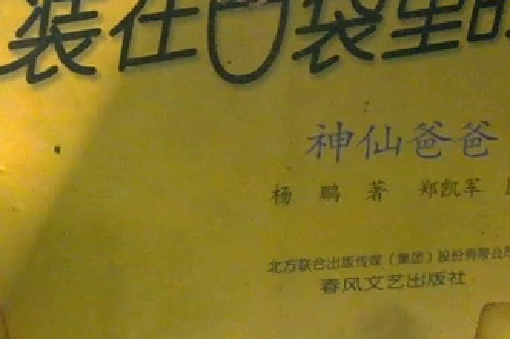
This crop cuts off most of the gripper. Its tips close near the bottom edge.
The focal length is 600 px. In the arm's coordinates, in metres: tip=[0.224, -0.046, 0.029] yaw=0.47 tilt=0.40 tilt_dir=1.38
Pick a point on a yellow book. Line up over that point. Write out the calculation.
Yellow book: at (323, 54)
Spot straight below the gripper: (230, 316)
Error right in the picture ≈ 0.015 m
Error up in the picture ≈ 0.043 m
Picture right, in the arm's axes = (cos(yaw), sin(yaw)) = (cos(0.47), sin(0.47)) = (0.892, 0.453)
Picture up, in the arm's axes = (-sin(yaw), cos(yaw)) = (-0.453, 0.892)
Move = error right × picture right + error up × picture up = 0.015 × (0.892, 0.453) + 0.043 × (-0.453, 0.892) = (-0.006, 0.045) m
Goal = tip + move = (0.224, -0.046) + (-0.006, 0.045) = (0.218, -0.001) m
Length of the move = √((-0.006)² + 0.045²) = 0.045 m
Already lined up (within 0.02 m)? 0.045 ≥ 0.02, so no
